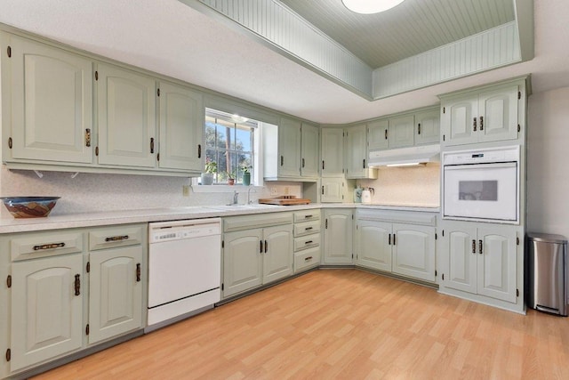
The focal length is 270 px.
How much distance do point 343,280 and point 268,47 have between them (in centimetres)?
276

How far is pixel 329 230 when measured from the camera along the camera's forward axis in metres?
3.84

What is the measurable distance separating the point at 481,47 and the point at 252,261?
2.97m

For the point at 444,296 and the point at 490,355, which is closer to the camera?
the point at 490,355

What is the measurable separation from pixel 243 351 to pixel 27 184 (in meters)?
2.05

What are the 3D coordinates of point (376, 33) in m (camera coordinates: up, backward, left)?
(1.41, -2.38, -0.83)

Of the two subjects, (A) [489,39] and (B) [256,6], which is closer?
(B) [256,6]

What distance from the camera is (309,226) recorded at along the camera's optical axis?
3623 mm

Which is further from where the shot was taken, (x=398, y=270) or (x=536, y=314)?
(x=398, y=270)

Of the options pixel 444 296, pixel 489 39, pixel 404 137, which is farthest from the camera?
pixel 404 137

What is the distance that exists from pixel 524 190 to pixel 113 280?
12.1 feet

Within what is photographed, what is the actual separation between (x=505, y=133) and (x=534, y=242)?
110 cm

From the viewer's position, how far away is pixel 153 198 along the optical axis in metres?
2.69

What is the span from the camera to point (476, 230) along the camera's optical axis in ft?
9.14

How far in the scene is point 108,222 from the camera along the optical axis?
1875 mm

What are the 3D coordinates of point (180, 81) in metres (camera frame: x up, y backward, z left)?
(1.06, -2.58, 1.02)

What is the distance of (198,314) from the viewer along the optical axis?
2.46 m

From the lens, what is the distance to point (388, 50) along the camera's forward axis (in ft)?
8.79

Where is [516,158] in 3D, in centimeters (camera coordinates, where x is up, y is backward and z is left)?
(30, -254, -222)

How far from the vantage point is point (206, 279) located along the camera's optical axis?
2457 millimetres

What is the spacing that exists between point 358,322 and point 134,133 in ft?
8.42

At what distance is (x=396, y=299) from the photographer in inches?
111

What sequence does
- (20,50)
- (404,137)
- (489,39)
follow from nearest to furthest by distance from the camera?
(20,50)
(489,39)
(404,137)
